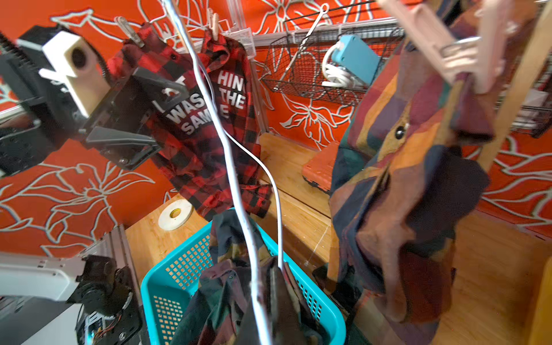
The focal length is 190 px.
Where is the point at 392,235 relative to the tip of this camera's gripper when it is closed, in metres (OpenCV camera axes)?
(0.063, -0.018, 0.004)

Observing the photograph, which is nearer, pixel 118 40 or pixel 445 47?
pixel 445 47

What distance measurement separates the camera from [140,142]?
245mm

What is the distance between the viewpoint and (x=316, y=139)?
80.8 centimetres

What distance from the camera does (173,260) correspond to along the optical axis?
45.5 centimetres

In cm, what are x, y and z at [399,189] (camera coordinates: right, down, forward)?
(7.6, 1.1, 11.3)

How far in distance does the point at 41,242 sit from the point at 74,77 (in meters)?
0.717

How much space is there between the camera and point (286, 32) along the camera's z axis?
1.978 feet

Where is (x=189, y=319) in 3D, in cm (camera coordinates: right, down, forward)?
(-14.0, 24.5, 33.6)

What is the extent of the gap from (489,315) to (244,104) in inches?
27.19

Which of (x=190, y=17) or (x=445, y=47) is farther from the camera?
(x=190, y=17)

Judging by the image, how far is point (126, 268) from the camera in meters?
0.577

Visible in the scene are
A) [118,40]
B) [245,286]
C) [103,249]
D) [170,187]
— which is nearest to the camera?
[245,286]

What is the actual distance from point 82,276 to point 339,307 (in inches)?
21.14

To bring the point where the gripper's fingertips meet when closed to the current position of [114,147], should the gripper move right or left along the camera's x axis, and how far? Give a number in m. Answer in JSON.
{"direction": "left", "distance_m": 0.200}

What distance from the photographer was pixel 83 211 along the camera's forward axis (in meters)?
0.653

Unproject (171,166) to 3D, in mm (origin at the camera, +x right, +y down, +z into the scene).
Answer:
(-267, -3, 523)

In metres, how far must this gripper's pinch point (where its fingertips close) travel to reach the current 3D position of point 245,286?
0.278

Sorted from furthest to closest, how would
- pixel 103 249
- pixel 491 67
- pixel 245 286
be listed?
pixel 103 249 > pixel 245 286 > pixel 491 67

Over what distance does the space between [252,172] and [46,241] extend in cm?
68.6

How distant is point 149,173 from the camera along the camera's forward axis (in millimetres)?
746

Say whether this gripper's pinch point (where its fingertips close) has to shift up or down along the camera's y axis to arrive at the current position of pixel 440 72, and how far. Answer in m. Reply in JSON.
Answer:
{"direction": "up", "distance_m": 0.099}

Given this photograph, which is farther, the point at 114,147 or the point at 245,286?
the point at 245,286

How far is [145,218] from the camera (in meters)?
0.731

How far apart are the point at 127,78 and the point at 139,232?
1.947 feet

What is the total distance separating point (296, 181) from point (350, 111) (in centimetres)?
28.1

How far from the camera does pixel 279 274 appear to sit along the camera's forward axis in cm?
8.7
